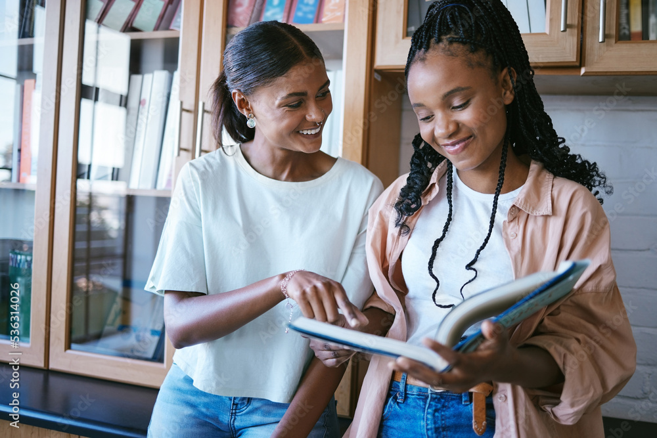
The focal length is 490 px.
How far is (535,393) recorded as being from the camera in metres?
0.80

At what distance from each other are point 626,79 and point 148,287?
124 centimetres

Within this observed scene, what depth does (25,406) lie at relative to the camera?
138 cm

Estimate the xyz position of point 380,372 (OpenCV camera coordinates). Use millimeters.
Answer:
(95, 280, 903)

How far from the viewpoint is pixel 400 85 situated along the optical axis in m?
1.47

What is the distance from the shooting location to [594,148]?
1.46 m

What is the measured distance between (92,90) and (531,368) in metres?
1.51

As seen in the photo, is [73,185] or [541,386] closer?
[541,386]

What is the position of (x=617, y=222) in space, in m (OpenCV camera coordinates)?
(0.85, 0.01, 1.45)

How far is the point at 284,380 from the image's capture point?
3.46ft

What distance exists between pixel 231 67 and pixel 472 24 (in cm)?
56

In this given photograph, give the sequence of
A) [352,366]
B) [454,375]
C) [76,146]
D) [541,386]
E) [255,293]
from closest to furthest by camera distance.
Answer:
[454,375] < [541,386] < [255,293] < [352,366] < [76,146]

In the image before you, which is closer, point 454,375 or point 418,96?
point 454,375

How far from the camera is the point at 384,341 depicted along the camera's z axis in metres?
0.58

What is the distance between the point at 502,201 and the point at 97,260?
1.31 metres

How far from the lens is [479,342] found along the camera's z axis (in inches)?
24.3

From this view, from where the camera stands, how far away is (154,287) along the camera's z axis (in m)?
1.11

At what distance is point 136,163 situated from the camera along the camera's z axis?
1598 millimetres

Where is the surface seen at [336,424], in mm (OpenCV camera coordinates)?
(17, 467, 1122)

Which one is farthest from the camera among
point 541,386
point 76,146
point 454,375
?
point 76,146

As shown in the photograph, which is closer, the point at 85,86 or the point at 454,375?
the point at 454,375

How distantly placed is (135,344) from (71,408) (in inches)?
10.4

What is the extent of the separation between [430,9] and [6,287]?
5.44 feet
